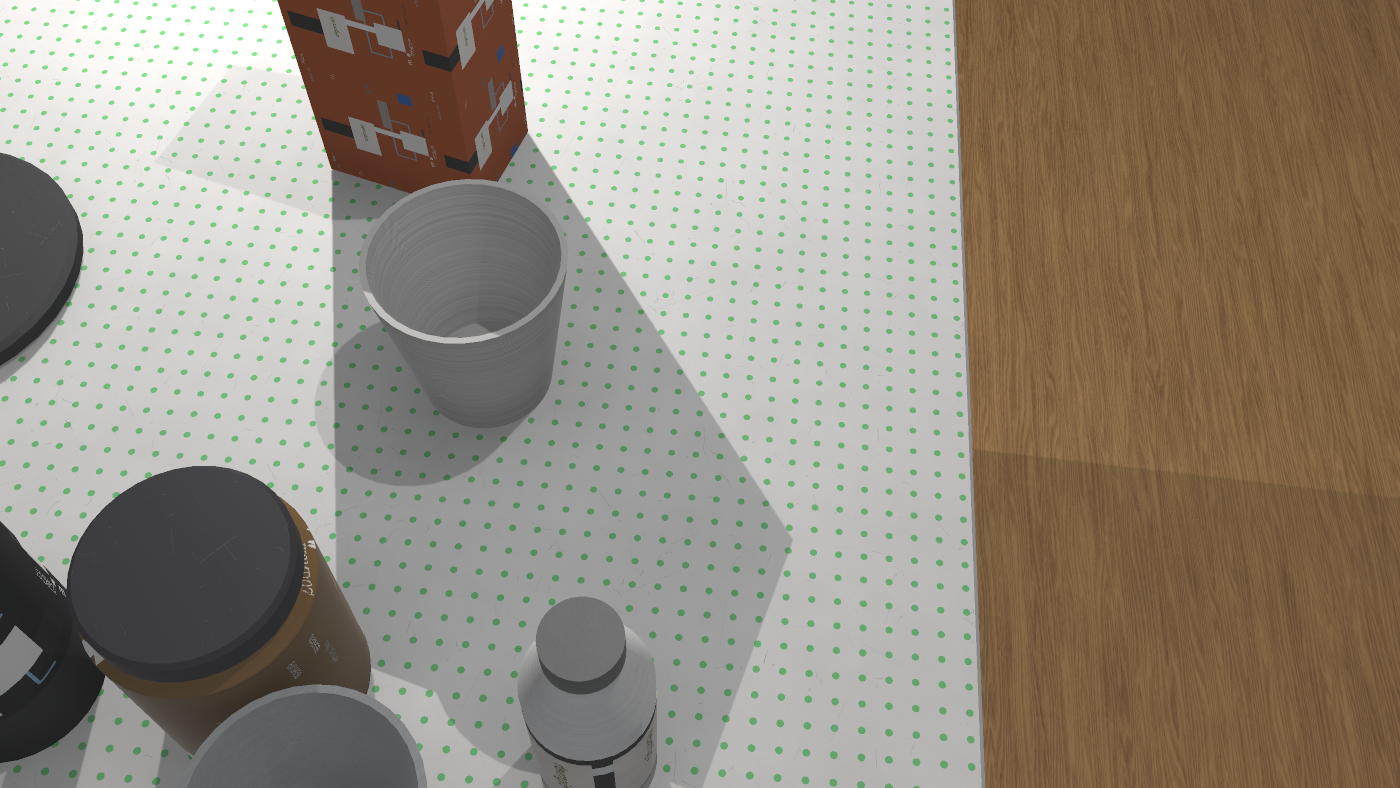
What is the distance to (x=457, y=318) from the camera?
2.143 feet

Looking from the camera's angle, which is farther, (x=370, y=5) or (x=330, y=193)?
(x=330, y=193)

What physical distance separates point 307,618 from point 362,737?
0.176 feet

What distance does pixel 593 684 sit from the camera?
429 millimetres

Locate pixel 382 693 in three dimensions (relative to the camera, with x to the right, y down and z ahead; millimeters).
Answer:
(-138, 130, 561)

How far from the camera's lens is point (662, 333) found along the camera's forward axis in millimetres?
665

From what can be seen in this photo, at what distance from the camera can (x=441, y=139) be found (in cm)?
66.0

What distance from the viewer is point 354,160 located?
0.703 metres

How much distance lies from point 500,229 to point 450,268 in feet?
0.116

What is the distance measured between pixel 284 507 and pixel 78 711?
16.6 centimetres

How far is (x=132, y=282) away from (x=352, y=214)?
118mm

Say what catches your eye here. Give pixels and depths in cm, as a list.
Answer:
- cup [470,289]: 64.3 cm

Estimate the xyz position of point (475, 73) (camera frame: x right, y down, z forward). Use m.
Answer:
(-0.112, -0.159, 0.641)

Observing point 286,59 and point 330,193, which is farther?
point 286,59

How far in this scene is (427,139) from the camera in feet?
2.179

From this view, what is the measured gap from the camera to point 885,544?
0.605m

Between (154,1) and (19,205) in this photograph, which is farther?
(154,1)

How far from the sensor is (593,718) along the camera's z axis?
1.463ft
